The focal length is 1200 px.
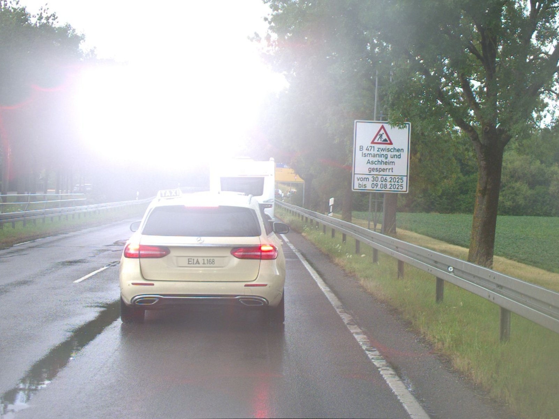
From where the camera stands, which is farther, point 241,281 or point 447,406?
point 241,281

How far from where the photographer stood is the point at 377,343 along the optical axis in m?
12.0

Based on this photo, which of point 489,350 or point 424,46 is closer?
point 489,350

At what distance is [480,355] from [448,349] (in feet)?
2.28

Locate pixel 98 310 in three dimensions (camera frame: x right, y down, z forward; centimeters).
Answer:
(-228, 126, 1507)

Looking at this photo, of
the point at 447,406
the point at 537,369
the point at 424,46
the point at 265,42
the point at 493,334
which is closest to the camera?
the point at 447,406

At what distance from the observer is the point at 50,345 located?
1177 cm

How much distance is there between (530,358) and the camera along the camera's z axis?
10.3 m

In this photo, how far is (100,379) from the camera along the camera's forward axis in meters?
9.78

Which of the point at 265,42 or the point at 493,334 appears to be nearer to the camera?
the point at 493,334

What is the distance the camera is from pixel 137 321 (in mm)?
12519

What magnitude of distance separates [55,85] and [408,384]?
66961mm

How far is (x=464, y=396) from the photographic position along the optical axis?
29.4 ft

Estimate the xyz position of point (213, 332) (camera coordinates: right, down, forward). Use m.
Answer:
(-0.69, 1.27, 12.47)

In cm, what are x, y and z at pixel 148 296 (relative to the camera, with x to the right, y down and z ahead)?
(-135, 89, 1238)

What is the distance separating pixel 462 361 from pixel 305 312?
15.7 feet

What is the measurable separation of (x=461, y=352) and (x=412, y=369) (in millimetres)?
778

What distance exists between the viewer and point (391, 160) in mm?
42281

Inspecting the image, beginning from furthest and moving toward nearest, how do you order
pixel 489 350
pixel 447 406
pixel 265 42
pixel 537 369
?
pixel 265 42 → pixel 489 350 → pixel 537 369 → pixel 447 406

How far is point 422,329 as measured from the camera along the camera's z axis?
1278cm

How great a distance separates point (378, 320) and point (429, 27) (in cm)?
1136

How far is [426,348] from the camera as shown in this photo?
1161cm

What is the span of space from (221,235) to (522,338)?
3.22m
